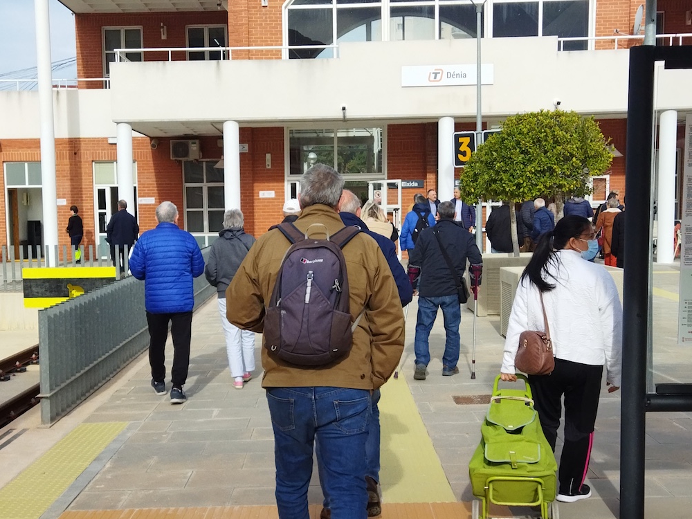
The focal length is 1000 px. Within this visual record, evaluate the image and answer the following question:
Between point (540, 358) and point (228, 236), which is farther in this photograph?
point (228, 236)

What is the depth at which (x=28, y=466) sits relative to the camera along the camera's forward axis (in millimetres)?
7118

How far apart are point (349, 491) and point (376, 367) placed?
1.77 ft

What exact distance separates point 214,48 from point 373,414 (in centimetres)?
2073

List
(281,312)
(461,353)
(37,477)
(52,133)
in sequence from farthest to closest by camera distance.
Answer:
1. (52,133)
2. (461,353)
3. (37,477)
4. (281,312)

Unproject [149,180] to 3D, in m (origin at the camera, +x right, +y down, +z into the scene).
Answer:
(-6.12, -2.43, 30.75)

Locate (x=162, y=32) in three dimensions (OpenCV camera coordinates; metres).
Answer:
(-6.05, -7.45, 32.81)

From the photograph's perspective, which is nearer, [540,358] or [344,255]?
[344,255]

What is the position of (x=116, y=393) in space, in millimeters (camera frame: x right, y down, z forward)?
(-2378, 1386, 10147)

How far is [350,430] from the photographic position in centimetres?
415

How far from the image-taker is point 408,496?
20.3 ft

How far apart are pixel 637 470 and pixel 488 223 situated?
1582 centimetres

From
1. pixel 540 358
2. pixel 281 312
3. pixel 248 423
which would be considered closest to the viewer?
pixel 281 312

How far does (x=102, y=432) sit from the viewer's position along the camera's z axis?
26.9ft

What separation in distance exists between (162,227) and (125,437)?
2.31 meters

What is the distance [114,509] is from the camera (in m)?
5.96

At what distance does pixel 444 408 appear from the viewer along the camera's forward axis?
8941 mm

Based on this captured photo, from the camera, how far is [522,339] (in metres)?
5.60

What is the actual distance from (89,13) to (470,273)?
83.0ft

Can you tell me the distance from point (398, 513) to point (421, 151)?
2332 cm

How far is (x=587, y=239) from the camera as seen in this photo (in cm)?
565

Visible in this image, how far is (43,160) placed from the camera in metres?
27.8
